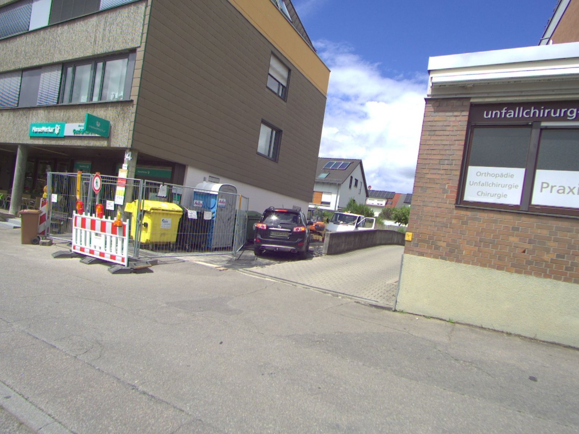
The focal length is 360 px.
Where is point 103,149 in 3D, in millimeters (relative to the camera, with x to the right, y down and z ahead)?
(-6247, -2190, 11788)

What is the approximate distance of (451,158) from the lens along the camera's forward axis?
652 centimetres

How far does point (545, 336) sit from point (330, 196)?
42.2 meters

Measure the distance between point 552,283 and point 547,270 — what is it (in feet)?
0.65

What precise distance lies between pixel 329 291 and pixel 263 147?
36.4ft

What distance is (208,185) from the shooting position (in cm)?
1283

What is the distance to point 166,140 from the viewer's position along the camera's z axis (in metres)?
11.8

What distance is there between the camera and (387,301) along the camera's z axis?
7515mm

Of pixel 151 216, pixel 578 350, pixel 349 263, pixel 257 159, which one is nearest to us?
pixel 578 350

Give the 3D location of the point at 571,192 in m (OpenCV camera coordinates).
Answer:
(4.46, -0.36, 5.85)

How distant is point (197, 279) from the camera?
25.4ft

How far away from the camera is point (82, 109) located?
12.1 m

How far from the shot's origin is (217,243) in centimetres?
1272

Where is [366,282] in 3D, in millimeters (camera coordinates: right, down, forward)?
(2008, 1654, 9408)

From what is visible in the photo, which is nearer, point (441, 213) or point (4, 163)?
point (441, 213)

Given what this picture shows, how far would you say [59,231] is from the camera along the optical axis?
12107mm

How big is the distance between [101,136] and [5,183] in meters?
12.3

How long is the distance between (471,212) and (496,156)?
3.41 feet

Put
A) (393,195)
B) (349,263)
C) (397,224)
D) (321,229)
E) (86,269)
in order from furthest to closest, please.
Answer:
(393,195)
(397,224)
(321,229)
(349,263)
(86,269)

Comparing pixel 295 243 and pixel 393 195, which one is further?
pixel 393 195

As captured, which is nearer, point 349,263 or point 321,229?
point 349,263

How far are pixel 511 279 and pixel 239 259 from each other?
758 cm

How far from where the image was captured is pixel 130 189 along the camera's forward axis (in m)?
10.9
